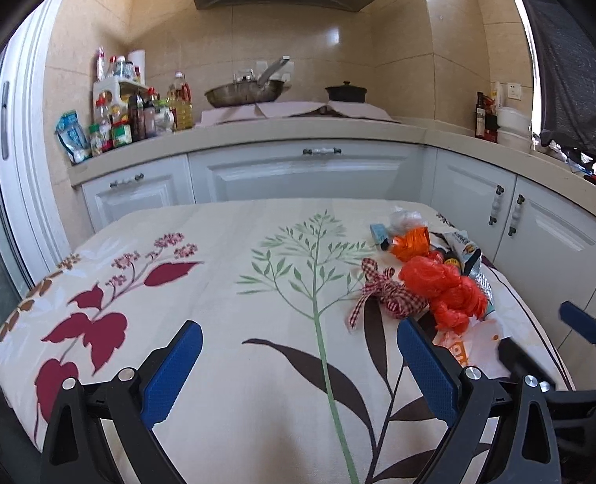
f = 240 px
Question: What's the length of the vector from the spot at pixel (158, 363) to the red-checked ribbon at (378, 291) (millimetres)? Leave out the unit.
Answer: 198

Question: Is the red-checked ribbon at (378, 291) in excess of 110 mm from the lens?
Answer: Yes

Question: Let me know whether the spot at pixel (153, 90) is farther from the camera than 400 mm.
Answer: Yes

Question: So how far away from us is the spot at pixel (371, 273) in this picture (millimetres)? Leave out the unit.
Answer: 249

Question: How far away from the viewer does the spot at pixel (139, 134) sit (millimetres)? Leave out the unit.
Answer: 591

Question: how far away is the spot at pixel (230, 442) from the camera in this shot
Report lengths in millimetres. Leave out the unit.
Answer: 108

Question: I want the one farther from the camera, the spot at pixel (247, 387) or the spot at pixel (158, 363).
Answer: spot at pixel (247, 387)

